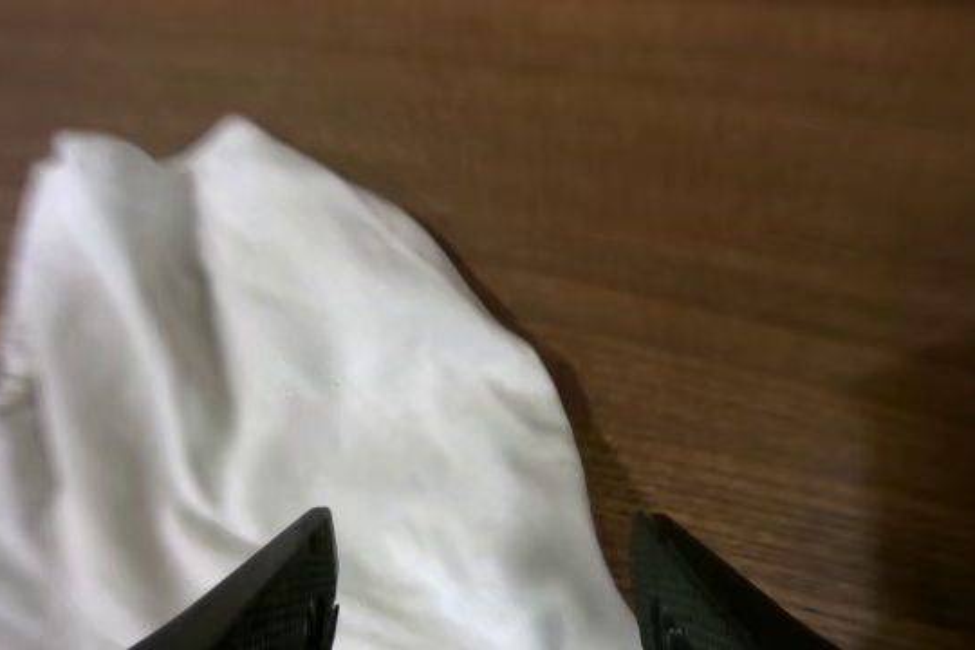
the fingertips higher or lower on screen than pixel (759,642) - higher
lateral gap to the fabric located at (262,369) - 7 centimetres to the left
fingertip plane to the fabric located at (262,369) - 8 centimetres
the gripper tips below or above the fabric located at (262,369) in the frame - below
